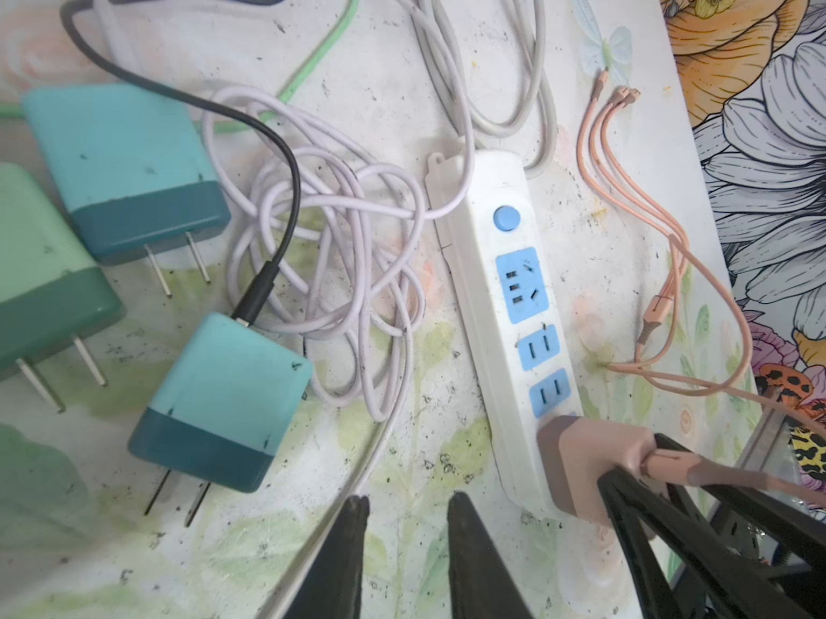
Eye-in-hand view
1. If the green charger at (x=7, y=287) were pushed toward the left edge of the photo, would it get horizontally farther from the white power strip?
yes
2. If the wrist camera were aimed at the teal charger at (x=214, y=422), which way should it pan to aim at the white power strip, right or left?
right
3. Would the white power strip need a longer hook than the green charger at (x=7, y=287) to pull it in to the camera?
yes
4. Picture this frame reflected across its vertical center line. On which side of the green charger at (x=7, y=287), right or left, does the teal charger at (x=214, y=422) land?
left
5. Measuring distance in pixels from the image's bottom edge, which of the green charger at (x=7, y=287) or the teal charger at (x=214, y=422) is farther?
the green charger
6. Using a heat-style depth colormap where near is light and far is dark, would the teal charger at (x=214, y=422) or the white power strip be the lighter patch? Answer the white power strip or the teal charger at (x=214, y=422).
the teal charger
